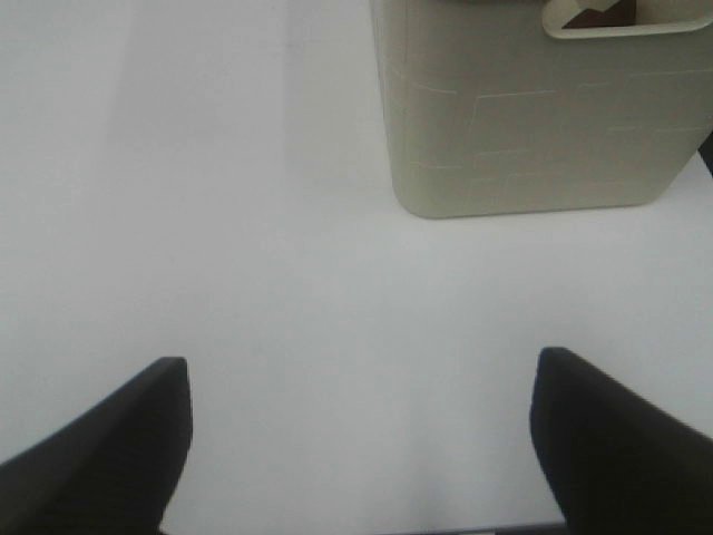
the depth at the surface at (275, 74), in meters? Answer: 0.531 meters
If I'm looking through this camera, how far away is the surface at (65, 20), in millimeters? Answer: 585 millimeters
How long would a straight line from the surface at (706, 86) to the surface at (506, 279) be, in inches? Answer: 6.6 inches
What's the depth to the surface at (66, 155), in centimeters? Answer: 47.7 centimeters
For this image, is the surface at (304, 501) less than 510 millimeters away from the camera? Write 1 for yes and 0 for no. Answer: 1
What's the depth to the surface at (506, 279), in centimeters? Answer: 39.9 centimeters
